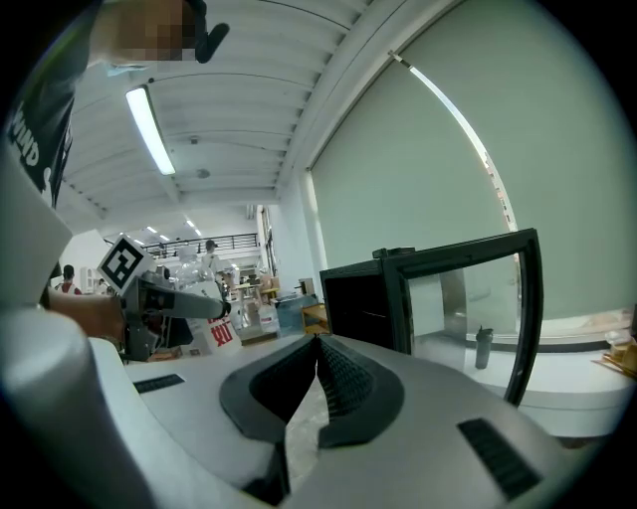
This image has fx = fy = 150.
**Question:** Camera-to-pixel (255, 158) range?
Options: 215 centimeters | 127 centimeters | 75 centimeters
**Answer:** 215 centimeters

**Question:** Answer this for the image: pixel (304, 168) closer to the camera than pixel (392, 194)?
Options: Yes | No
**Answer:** No

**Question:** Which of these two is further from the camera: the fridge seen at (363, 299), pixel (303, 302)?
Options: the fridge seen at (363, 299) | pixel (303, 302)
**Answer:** pixel (303, 302)

